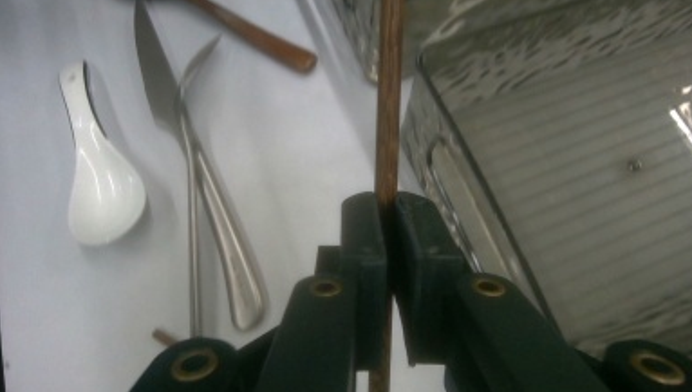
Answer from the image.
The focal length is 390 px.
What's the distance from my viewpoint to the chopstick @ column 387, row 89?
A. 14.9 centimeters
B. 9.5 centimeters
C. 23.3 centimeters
B.

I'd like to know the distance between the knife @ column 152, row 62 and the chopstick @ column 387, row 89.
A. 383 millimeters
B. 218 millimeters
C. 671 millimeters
B.

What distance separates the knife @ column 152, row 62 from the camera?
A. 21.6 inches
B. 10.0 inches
B.

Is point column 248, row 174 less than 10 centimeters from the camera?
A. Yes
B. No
B.

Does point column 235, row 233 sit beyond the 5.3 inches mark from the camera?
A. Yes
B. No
A.

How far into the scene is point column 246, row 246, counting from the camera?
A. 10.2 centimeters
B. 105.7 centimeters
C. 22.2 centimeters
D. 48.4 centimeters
C.

